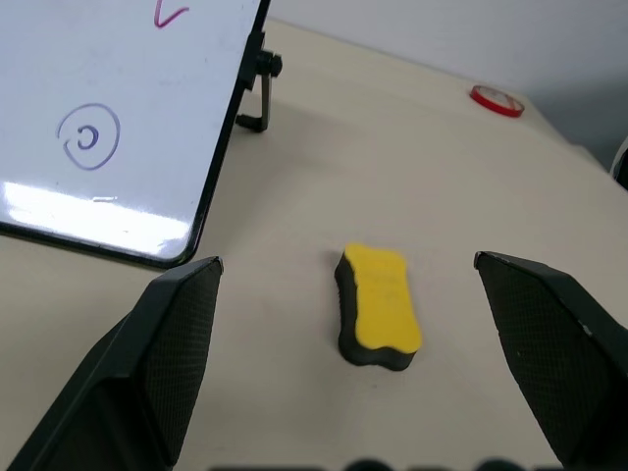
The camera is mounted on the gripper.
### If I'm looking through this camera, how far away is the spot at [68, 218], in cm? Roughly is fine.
18 centimeters

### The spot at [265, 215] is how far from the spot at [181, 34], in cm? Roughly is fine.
11 centimeters

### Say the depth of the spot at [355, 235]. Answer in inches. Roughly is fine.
10 inches

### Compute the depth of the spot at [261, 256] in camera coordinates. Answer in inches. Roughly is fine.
9 inches

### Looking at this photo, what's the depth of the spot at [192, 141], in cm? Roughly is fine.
20 centimeters

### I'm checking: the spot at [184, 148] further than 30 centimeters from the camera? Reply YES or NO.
NO

